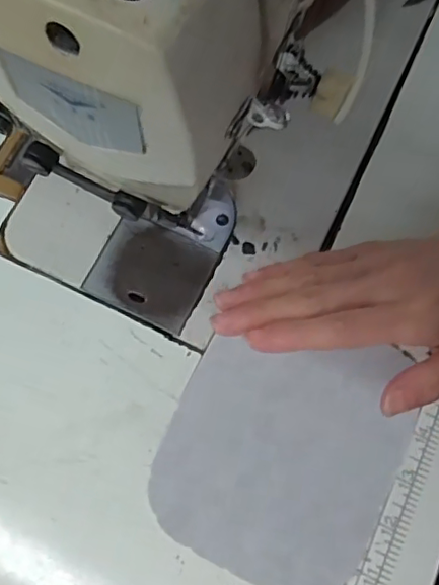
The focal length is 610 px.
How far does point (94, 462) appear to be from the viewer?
1.053 feet

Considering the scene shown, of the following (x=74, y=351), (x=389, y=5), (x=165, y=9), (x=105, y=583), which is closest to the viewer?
(x=165, y=9)

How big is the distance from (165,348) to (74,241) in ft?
0.28

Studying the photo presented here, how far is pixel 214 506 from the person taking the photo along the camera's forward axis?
0.32m

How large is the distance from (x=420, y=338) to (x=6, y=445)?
21.8 cm

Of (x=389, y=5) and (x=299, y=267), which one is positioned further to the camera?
(x=389, y=5)

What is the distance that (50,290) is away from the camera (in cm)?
35.1

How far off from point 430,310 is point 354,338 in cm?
3.8

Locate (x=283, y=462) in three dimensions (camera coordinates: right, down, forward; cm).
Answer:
(3.3, 8.9, 32.3)

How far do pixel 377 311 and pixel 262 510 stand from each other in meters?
0.12

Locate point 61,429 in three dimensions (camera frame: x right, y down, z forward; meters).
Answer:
(-0.084, 0.073, 0.326)

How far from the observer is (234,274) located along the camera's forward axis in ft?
1.16

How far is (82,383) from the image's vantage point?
334mm

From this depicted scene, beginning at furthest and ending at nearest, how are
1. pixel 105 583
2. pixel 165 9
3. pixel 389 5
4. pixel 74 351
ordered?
1. pixel 389 5
2. pixel 74 351
3. pixel 105 583
4. pixel 165 9

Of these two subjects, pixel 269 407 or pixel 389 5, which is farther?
pixel 389 5

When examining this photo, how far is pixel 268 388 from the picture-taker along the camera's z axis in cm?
33.4

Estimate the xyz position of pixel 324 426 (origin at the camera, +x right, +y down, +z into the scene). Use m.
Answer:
(0.056, 0.071, 0.328)

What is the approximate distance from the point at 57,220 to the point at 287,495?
204 millimetres

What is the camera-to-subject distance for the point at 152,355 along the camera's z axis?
340 millimetres

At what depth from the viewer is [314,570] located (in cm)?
30.7

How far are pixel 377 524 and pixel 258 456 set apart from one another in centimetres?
6.9

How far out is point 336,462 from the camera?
1.062 feet

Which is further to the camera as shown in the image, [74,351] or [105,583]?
[74,351]
